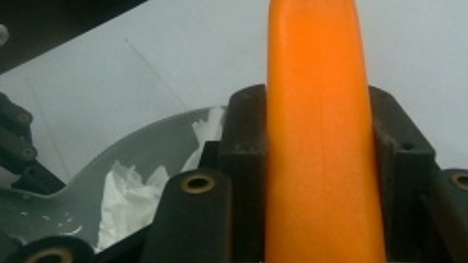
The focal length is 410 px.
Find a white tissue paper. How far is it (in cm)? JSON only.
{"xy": [132, 196], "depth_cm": 23.4}
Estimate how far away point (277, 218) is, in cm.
7.7
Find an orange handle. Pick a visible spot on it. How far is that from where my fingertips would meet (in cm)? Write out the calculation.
Where the fingertips would meet: pixel (304, 119), depth ≈ 11.2 cm
Orange handle: pixel (324, 254), depth ≈ 7.3 cm
Ahead = object depth - fingertip depth = 7.3 - 11.2 = -3.9 cm
Right of the fingertips ≈ 0.1 cm
Down from the fingertips ≈ 2.2 cm
Total distance = sqrt(ahead^2 + right^2 + down^2) = sqrt((-3.9)^2 + 0.1^2 + 2.2^2) = 4.5 cm
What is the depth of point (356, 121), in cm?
8.5
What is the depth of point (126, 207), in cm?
23.1
